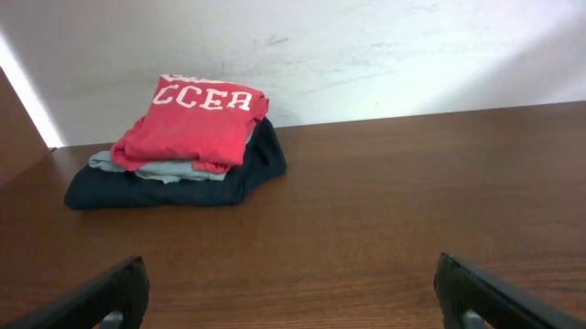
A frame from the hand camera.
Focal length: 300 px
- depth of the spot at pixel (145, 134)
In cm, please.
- The depth is 39.0 cm.
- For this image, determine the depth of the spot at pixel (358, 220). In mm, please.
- Estimated at 360 mm.
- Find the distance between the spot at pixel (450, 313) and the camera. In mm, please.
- 87 mm.
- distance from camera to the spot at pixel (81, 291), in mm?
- 69 mm or so.
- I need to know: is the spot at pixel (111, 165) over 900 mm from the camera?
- no
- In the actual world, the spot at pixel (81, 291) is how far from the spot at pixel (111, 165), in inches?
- Roughly 15.7 in.
